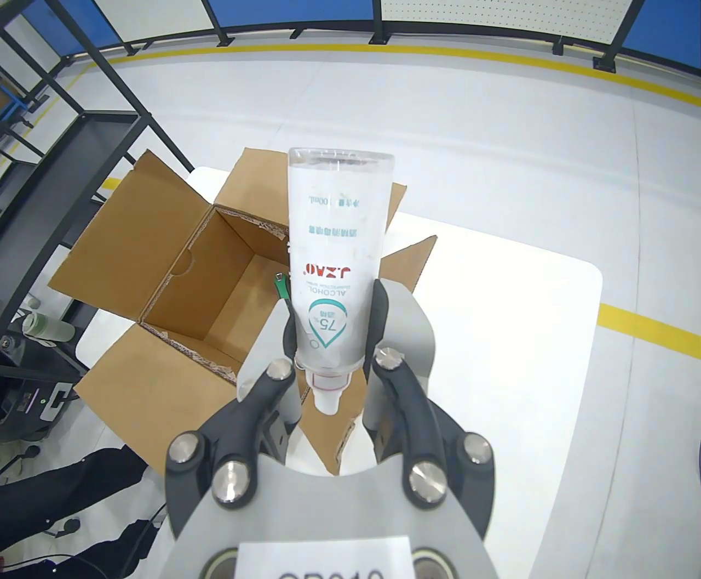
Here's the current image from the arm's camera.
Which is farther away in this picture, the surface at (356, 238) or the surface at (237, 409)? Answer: the surface at (356, 238)
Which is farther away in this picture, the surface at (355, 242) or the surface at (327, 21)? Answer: the surface at (327, 21)
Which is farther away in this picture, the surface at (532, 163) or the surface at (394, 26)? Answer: the surface at (394, 26)
